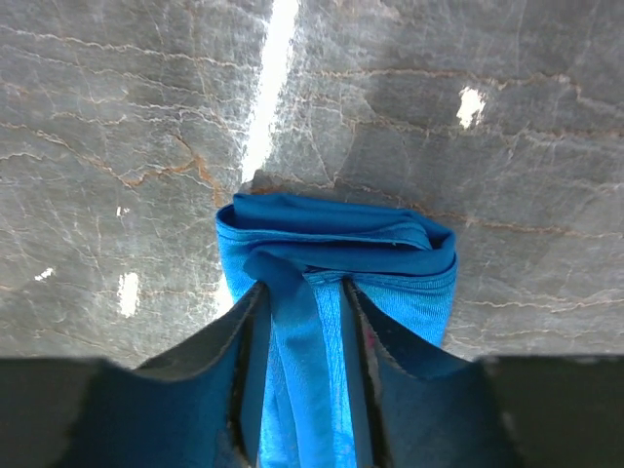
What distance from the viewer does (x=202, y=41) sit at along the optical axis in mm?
122

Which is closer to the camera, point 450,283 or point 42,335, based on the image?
point 450,283

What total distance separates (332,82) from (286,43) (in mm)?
18

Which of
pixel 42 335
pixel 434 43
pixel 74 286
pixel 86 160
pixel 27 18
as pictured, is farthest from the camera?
pixel 42 335

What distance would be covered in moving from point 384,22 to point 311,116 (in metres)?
0.035

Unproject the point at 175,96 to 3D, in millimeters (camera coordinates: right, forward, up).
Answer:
(-48, 134, 49)

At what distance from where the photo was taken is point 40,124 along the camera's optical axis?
15.4 cm

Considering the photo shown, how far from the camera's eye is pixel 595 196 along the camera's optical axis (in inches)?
4.71

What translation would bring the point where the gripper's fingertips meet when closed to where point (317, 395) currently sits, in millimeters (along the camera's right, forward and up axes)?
(5, 27, -53)

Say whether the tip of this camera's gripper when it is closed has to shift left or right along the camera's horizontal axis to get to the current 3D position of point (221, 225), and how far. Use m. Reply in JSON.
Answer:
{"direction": "left", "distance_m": 0.031}

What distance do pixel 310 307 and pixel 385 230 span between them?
1.70 inches

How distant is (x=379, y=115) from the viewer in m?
0.122

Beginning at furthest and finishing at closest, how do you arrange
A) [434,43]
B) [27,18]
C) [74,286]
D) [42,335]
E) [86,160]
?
[42,335] > [74,286] > [86,160] > [27,18] > [434,43]

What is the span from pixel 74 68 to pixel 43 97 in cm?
2.2

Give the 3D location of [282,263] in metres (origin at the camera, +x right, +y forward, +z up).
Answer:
(-0.010, 0.143, -0.011)

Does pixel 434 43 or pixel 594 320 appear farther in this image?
pixel 594 320

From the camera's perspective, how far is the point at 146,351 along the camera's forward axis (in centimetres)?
22.5

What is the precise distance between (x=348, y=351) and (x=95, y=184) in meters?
0.129

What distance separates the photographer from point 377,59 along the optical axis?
11.3cm

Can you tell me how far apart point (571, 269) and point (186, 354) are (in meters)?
0.132

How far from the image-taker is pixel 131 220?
17.1 centimetres

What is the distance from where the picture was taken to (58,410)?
32 mm

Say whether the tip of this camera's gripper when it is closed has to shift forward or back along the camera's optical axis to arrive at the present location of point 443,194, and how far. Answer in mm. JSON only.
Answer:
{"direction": "back", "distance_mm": 18}

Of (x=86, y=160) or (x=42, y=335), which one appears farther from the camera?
(x=42, y=335)

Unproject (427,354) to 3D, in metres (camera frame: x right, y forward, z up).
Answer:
(0.024, 0.079, -0.025)

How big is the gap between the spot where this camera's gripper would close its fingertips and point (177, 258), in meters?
0.067

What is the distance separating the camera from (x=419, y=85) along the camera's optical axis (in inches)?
4.50
